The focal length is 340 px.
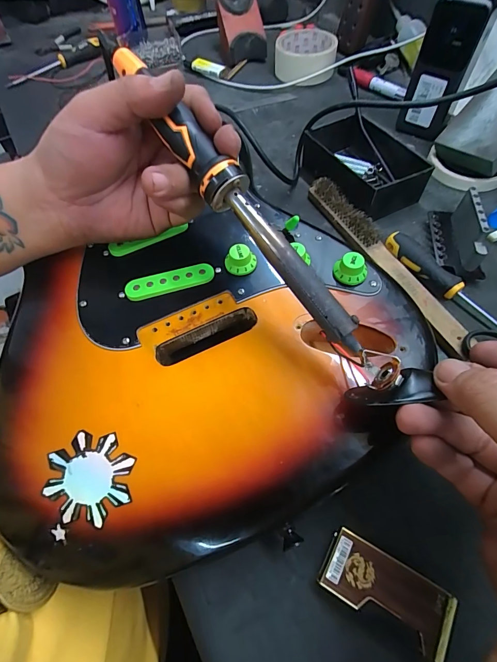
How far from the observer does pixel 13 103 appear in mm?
561

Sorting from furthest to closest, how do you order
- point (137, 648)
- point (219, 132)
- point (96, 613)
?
point (137, 648)
point (96, 613)
point (219, 132)

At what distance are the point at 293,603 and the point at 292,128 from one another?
506mm

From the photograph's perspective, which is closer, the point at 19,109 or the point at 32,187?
the point at 32,187

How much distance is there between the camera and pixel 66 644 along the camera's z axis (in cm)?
20.8

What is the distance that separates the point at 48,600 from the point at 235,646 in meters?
0.122

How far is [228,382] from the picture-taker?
8.90 inches

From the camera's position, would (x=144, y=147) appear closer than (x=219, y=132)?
No

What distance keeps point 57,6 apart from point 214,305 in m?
0.843

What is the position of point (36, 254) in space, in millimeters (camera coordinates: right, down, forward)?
(-170, -61, 271)

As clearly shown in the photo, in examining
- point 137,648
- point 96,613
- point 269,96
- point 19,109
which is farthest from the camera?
point 19,109

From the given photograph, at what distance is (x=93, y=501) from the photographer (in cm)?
19.8

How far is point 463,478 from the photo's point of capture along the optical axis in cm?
17.8

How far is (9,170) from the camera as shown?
23.8 centimetres

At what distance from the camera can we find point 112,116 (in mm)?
202

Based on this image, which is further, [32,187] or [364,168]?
[364,168]

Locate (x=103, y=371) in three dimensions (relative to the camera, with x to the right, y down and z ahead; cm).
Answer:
(-10.1, 2.8, 23.5)

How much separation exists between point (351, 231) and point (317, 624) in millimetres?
311

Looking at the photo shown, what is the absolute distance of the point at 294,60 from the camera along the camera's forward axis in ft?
1.655

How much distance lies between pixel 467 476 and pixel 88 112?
0.967ft

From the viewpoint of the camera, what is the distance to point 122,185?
0.242m

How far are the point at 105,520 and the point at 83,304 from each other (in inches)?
6.05

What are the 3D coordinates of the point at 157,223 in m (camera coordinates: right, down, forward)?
(-0.069, -0.081, 0.254)
